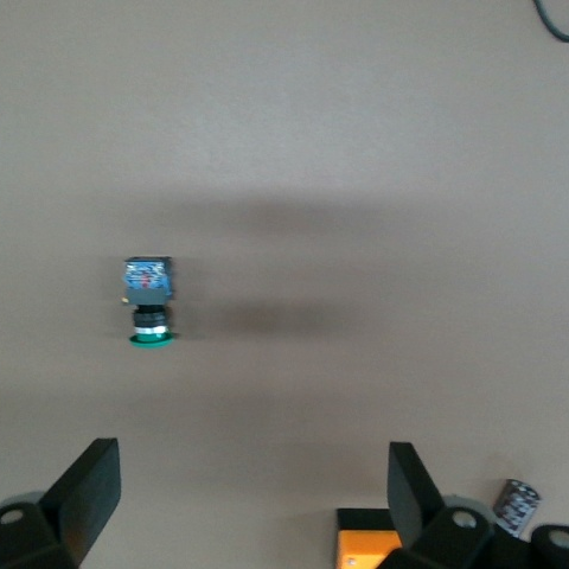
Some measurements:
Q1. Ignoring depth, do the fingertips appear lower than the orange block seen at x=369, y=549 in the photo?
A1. no

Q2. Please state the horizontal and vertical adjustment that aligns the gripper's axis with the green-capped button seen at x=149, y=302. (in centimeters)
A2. left 10.7 and up 1.8

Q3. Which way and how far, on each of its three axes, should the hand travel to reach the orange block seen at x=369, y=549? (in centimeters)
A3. right 9.0, down 22.3 and forward 24.8

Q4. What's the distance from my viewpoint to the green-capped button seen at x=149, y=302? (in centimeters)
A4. 39.8

